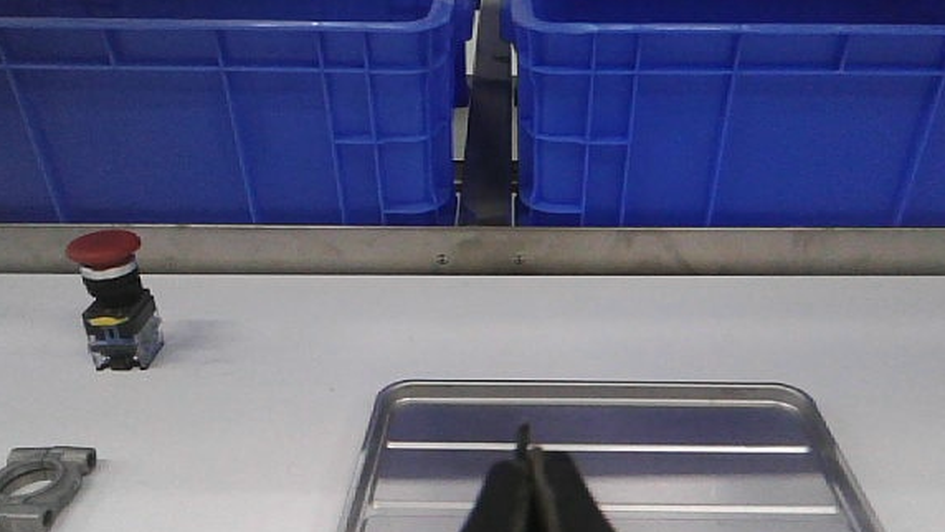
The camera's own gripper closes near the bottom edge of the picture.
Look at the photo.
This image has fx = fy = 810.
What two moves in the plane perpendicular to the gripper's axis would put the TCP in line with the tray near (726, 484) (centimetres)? 9.7 centimetres right and 14.8 centimetres down
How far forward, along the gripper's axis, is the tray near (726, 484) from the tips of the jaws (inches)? 9.1 inches
